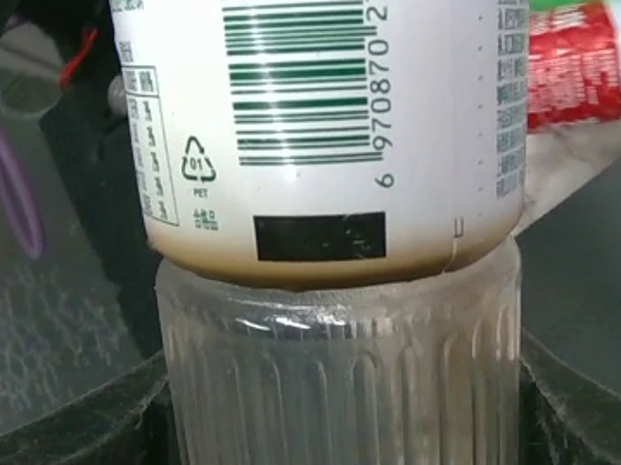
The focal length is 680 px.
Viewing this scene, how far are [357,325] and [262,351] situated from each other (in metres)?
0.011

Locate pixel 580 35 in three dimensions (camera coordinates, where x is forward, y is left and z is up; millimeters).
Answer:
(266, -110, 81)

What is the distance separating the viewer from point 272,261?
0.071 metres

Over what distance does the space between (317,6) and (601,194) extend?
268mm

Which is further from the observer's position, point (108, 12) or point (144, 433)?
point (108, 12)

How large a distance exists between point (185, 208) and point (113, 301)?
40.7 cm

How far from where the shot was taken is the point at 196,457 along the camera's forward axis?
74mm

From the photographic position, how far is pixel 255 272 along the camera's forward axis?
0.236ft

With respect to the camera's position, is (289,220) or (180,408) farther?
(180,408)

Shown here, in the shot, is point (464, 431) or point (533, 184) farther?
point (533, 184)

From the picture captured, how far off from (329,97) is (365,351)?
2.7 centimetres

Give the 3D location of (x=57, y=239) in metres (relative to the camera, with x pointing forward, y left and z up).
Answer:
(0.489, 0.172, -0.005)

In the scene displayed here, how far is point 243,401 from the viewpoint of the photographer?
7.9 centimetres

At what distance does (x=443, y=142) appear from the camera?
0.069 m

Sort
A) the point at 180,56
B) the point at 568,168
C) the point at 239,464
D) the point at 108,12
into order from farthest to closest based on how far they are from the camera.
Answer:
the point at 108,12
the point at 568,168
the point at 239,464
the point at 180,56

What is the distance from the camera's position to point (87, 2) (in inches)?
18.35

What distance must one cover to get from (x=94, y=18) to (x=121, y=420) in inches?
17.32

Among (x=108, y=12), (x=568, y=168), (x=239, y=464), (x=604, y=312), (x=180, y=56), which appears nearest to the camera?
(x=180, y=56)

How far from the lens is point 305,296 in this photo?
0.072m

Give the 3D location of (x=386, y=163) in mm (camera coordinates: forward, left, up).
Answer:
(67, -8, 7)

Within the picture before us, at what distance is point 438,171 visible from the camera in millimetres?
69

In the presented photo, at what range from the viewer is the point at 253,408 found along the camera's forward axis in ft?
0.260

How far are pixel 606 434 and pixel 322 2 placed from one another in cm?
5.6
